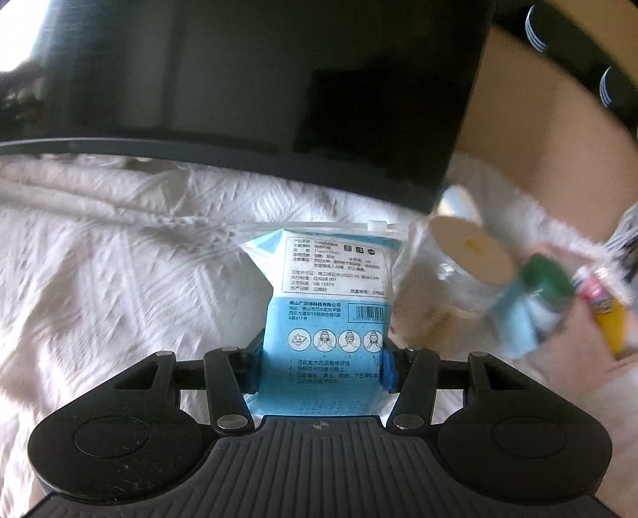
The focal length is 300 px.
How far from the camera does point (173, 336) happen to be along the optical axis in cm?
15.6

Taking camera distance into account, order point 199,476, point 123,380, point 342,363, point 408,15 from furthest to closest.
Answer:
point 408,15 → point 342,363 → point 123,380 → point 199,476

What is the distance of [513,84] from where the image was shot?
26.8cm

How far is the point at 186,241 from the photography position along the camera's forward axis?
207 mm

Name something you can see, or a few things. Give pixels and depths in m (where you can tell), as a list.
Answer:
- green-lidded jar (546,279): 0.220 m
- dark monitor (239,80): 0.188 m
- tan-lidded clear jar (451,275)
- white cloth (120,279): 0.167 m
- light blue strip (518,327): 0.228 m

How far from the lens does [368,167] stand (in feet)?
0.740

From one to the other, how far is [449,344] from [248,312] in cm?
14.9

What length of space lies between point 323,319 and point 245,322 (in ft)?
0.292

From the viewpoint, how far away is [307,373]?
0.364ft

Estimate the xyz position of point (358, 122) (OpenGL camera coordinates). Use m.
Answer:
(0.029, 0.103, -0.205)

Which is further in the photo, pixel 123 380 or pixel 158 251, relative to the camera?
pixel 158 251

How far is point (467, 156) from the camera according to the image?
1.044 ft

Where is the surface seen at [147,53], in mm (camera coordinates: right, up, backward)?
(-141, 170, -167)

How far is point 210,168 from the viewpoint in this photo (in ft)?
0.930

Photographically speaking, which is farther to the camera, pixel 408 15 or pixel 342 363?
pixel 408 15

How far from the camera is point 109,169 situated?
23.8 centimetres

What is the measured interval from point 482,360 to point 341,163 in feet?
0.599

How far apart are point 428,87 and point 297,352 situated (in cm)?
19.9
